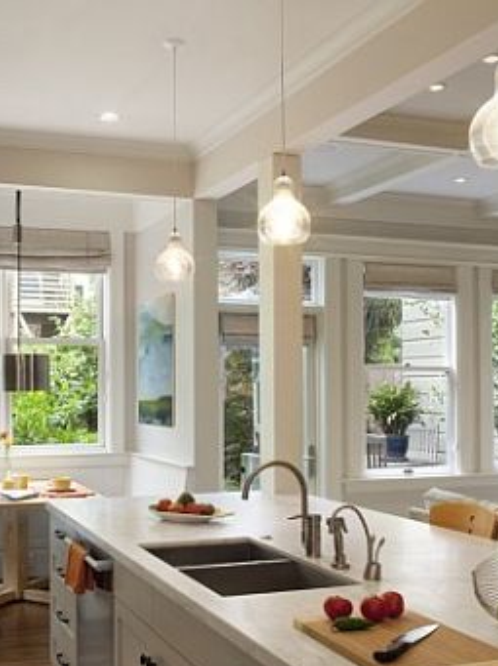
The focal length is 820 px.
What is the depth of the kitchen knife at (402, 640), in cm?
158.5
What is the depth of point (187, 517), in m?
3.24
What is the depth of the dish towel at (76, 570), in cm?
311.5
